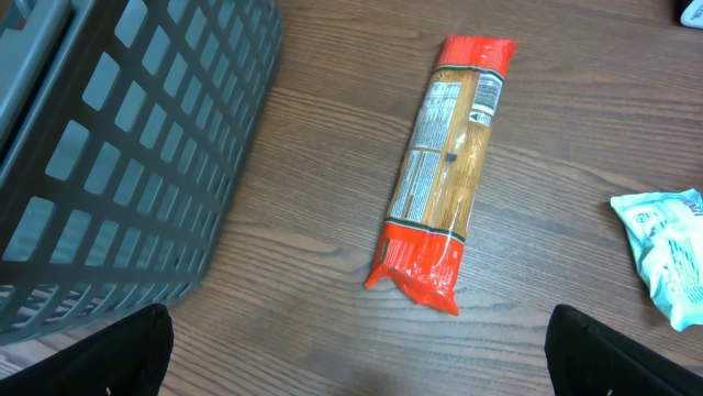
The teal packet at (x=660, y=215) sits 358 millimeters from the gripper's fingertips.
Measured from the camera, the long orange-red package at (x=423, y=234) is 331 millimeters away.
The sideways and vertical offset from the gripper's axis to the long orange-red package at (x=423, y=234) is 65 millimeters right and 103 millimeters down.
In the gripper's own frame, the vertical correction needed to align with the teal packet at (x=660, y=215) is 82 millimeters down.
